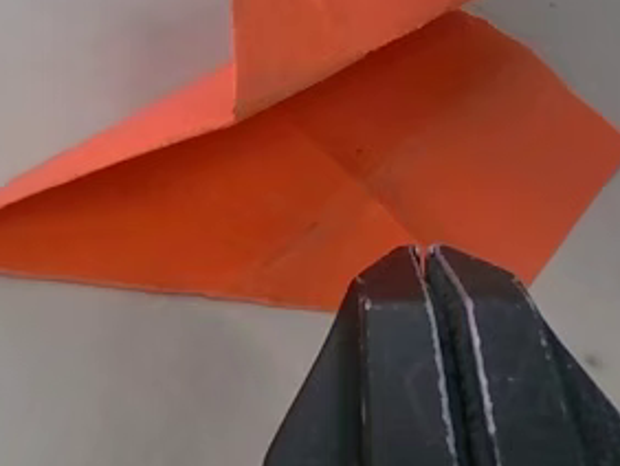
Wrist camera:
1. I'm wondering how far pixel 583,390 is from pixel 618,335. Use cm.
Straight line: 11.5cm.
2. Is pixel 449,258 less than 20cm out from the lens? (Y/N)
Y
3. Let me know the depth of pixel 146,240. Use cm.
15.3cm from the camera.
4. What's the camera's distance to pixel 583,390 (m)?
Roughly 0.069m from the viewpoint.
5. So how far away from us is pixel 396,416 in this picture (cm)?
I'd estimate 6.4cm.
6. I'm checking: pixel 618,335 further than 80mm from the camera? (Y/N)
Y
